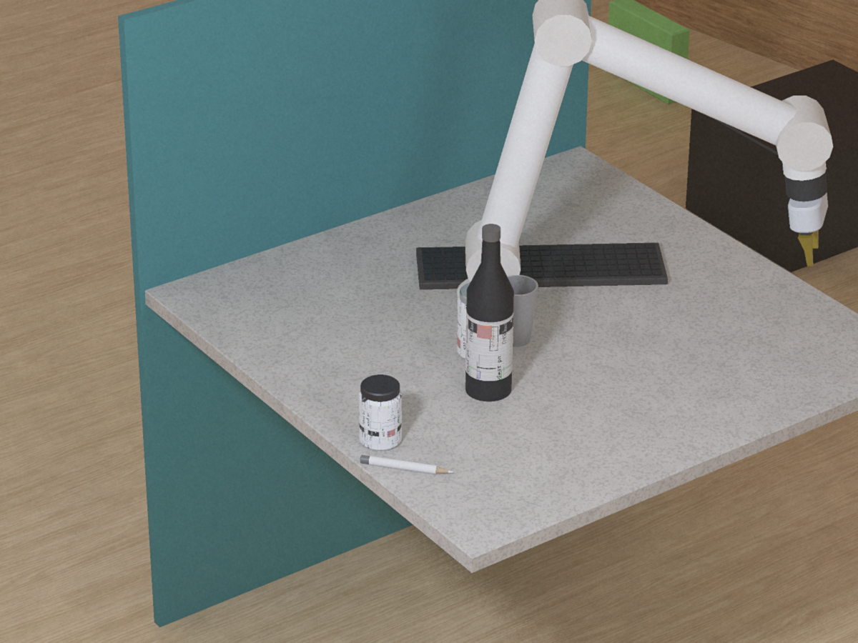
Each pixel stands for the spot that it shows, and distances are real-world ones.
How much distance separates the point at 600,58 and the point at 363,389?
67.1 cm

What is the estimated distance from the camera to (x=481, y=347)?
4.300 m

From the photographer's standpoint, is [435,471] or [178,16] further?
[178,16]

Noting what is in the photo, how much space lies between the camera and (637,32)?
6946mm

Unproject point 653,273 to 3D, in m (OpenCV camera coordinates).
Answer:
(0.391, -0.083, 4.677)

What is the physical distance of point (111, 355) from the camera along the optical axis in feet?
19.216

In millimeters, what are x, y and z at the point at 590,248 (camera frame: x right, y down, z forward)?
(287, -129, 4753)

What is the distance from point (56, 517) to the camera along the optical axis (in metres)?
5.328

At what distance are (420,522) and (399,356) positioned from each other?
46.5 centimetres

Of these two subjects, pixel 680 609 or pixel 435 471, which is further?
pixel 680 609

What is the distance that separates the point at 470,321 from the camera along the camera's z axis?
4.290m

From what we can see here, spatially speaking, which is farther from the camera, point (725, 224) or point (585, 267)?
point (725, 224)

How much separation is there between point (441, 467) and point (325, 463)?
93.5 centimetres

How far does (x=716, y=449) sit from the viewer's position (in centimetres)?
423.2

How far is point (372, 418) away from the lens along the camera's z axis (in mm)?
4189

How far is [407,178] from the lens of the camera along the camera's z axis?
16.090ft

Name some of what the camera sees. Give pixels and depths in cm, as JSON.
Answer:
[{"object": "bottle", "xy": [489, 324], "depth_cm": 427.5}, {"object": "keyboard", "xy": [555, 265], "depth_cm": 470.1}]

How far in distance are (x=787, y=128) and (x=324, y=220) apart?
0.900 m
